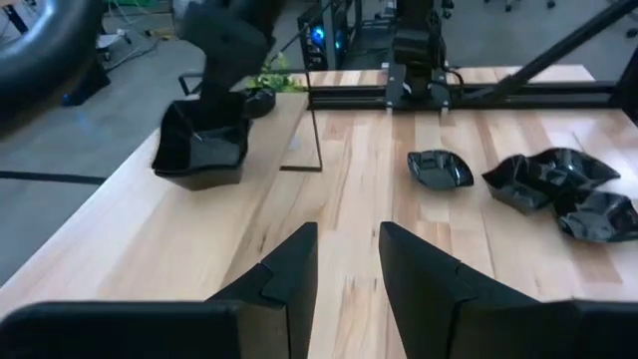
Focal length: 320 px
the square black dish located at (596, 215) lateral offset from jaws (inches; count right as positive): 13.0
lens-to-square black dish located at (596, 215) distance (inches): 15.5
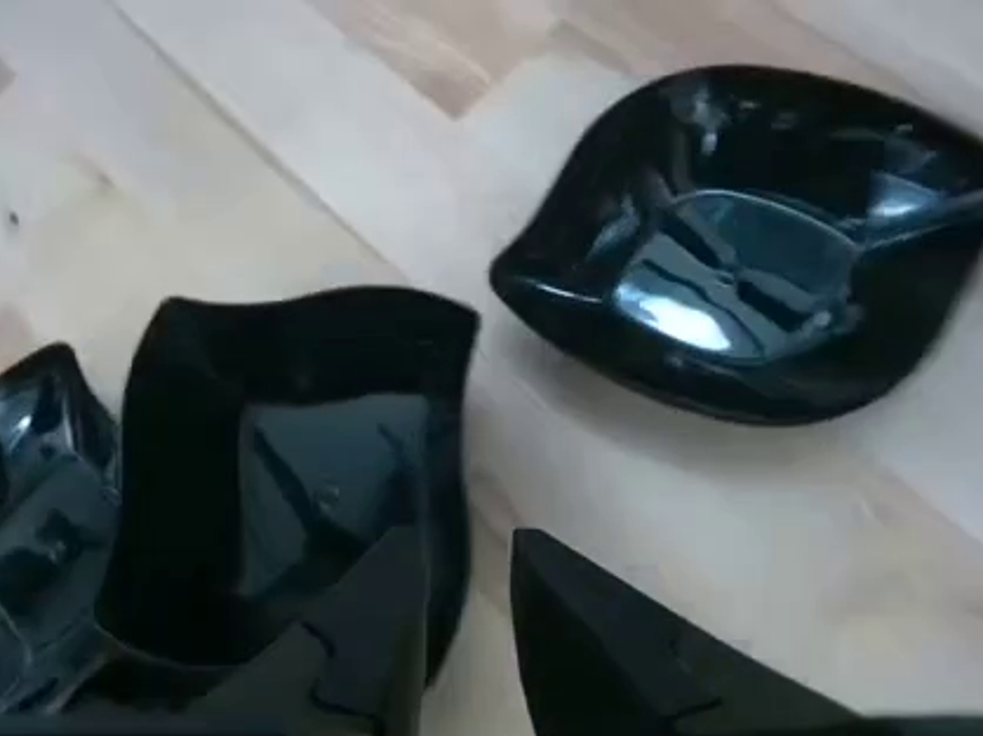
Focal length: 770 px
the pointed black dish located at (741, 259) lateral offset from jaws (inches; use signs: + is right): 2.6
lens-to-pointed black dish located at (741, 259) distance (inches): 6.6
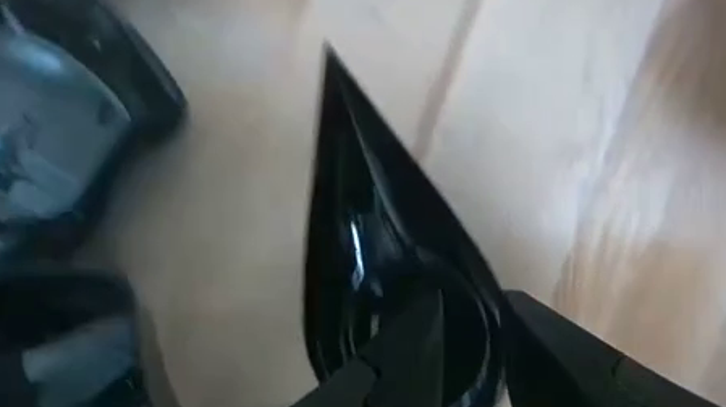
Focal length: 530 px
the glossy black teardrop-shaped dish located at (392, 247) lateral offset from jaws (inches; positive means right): -0.7
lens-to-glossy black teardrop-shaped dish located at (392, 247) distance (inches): 4.8
